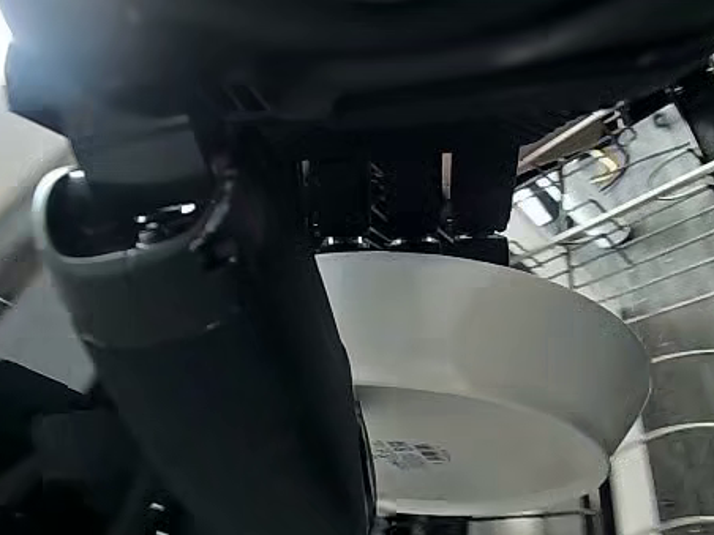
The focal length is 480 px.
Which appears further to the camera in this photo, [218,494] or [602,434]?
[602,434]

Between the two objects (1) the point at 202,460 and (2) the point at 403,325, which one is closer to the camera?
(1) the point at 202,460

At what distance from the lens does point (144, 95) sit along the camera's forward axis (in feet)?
0.160

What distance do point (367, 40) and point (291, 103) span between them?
0.035 ft

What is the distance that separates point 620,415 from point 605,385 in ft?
0.042

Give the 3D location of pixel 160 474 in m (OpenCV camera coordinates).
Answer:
(-0.028, 0.029, 0.065)

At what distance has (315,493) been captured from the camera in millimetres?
72

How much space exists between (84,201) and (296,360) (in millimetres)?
31

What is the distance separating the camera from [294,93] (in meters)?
0.050

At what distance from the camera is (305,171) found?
11.4 cm

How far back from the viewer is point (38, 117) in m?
0.053

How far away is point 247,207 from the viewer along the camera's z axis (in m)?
0.053

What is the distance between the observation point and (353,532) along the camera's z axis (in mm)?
81

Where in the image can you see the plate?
(504, 374)

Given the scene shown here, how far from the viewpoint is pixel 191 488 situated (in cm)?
6.7

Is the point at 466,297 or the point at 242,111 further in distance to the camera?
the point at 466,297

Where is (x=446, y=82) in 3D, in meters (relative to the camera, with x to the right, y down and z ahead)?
(0.009, -0.019, 0.050)
